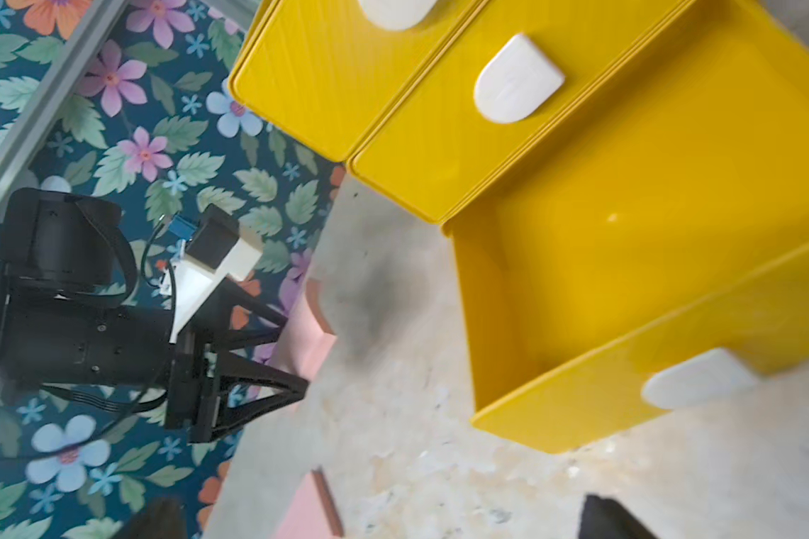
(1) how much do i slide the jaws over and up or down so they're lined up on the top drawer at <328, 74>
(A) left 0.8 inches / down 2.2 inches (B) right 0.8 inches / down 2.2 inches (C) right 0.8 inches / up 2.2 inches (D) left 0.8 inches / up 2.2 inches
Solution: (D) left 0.8 inches / up 2.2 inches
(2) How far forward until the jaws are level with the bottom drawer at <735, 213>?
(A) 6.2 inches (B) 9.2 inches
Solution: (A) 6.2 inches
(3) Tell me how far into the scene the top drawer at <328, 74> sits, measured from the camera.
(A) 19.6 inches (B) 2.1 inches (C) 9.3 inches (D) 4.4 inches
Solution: (C) 9.3 inches
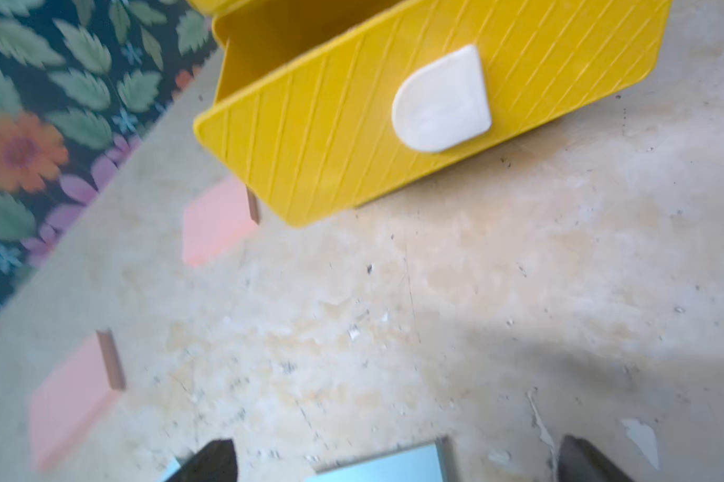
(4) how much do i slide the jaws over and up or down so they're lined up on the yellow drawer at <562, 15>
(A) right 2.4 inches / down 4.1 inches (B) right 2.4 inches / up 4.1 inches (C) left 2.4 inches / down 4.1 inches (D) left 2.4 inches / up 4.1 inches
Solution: (B) right 2.4 inches / up 4.1 inches
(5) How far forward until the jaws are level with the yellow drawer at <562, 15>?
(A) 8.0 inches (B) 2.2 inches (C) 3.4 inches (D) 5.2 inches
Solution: (C) 3.4 inches
